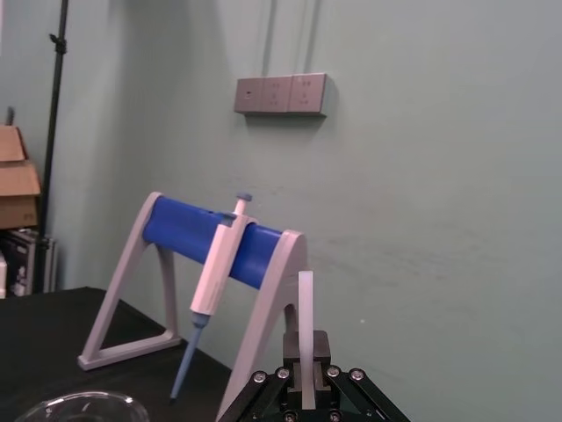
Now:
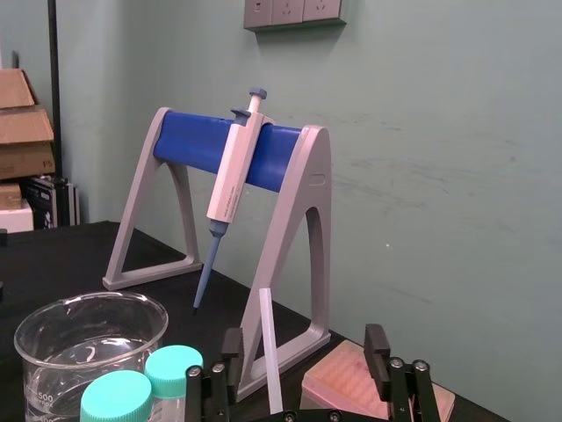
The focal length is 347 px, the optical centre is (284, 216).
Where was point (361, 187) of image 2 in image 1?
[338, 264]
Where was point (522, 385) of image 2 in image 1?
out of view
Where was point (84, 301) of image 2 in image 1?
[67, 401]
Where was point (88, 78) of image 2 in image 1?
[81, 139]
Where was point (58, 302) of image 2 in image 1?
[40, 405]
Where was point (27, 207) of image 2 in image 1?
[2, 260]
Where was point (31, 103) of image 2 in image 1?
[20, 158]
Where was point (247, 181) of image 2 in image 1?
[230, 275]
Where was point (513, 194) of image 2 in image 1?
[475, 280]
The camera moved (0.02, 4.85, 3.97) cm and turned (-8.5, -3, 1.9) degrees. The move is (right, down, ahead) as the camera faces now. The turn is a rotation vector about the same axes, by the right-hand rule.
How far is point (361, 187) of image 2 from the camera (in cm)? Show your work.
Match in image 1: (338, 264)
Lens distortion: small
Without the rotation = (338, 264) rotated by (8.5, 3, -1.9) degrees = (357, 210)
Disparity in y = 210 - 187 = 23 px
Pixels from centre = 210 - 216 = -6 px
Depth = (focal length * move down - pixels from centre * move ahead) / disparity = (347 * 4.85 - (-6) * 3.97) / 23 = (1682.95 - (-23.82)) / 23 = 1706.77 / 23 = 74.2 cm
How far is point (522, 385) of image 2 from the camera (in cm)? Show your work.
Match in image 1: out of view, so can't triangulate
Estimated depth: about 58.8 cm
